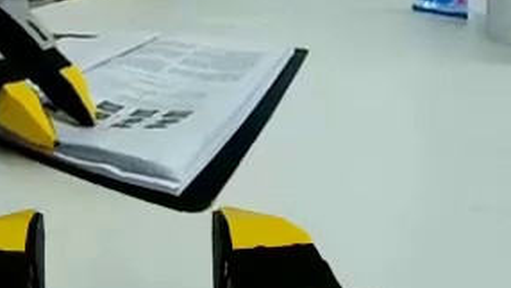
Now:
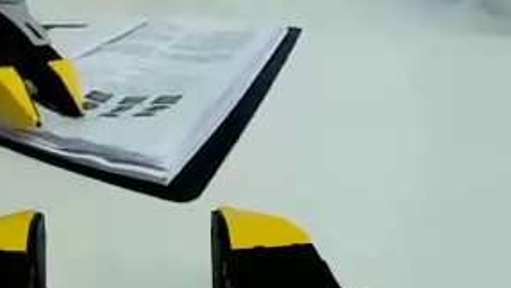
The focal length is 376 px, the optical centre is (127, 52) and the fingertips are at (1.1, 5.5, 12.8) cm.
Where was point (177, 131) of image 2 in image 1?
[188, 144]
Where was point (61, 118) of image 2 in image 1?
[73, 128]
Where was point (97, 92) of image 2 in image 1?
[108, 102]
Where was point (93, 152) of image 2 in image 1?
[104, 161]
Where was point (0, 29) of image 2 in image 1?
[6, 32]
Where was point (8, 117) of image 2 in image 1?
[22, 129]
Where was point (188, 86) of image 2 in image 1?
[198, 102]
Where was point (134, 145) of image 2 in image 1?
[146, 156]
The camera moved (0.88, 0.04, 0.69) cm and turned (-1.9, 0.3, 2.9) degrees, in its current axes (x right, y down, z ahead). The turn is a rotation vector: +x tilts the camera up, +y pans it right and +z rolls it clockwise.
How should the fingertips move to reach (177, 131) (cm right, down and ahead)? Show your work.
In image 1: (188, 144)
Lens distortion: small
With the camera's turn undone = (188, 144) rotated by (1.9, -0.3, -2.9) degrees = (190, 128)
Shift in x = 190 - 177 = 13 px
Pixels from centre = 190 - 127 = 63 px
Depth = (focal length × move right - pixels from centre × move ahead) / shift = (376 × 0.88 - 63 × 0.69) / 13 = (330.88 - 43.47) / 13 = 287.41 / 13 = 22.1 cm
Right of the camera = (x - centre x) × depth / focal length = (177 - 127) × 22.1 / 376 = 2.9 cm
Down from the camera = (y - centre y) × depth / focal length = (131 - 52) × 22.1 / 376 = 4.6 cm
Offset = (right, down, depth) - fingertips = (2.9, 4.6, 22.1) - (1.1, 5.5, 12.8) = (1.8, -0.9, 9.3) cm
Would closing now pinch that exact spot? no
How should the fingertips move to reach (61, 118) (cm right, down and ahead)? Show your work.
In image 1: (73, 128)
Lens distortion: small
With the camera's turn undone = (73, 128) rotated by (1.9, -0.3, -2.9) degrees = (75, 118)
Shift in x = 75 - 61 = 14 px
Pixels from centre = 75 - 127 = -52 px
Depth = (focal length × move right - pixels from centre × move ahead) / shift = (376 × 0.88 - (-52) × 0.69) / 14 = (330.88 - (-35.88)) / 14 = 366.76 / 14 = 26.2 cm
Right of the camera ≈ -4.7 cm
Down from the camera ≈ 4.8 cm
Offset = (right, down, depth) - fingertips = (-4.7, 4.8, 26.2) - (1.1, 5.5, 12.8) = (-5.8, -0.7, 13.4) cm
Would closing now pinch that exact spot? no
